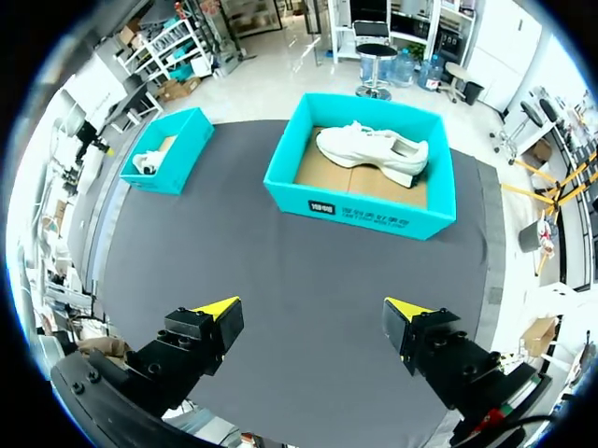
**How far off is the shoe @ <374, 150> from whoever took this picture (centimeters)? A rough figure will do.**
41 centimeters

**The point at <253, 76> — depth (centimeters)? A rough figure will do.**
206 centimeters

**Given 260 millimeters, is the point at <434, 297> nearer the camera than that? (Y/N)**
N

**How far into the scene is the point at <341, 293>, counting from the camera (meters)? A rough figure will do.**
0.41 meters

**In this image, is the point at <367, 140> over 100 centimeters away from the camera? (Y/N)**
N

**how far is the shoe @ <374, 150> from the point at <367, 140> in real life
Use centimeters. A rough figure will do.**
3 centimeters

